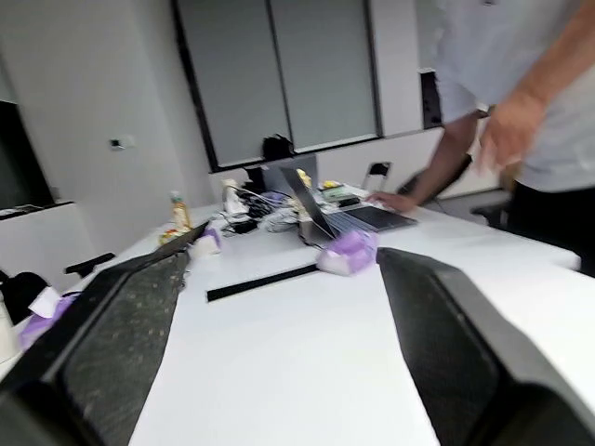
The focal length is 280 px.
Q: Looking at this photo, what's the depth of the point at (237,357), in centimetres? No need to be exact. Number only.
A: 40
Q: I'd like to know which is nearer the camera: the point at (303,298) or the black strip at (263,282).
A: point at (303,298)
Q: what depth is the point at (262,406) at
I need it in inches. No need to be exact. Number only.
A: 12
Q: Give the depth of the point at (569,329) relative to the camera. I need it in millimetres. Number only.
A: 335
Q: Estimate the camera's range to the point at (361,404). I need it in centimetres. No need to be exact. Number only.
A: 29
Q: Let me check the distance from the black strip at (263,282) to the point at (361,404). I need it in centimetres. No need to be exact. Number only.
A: 37
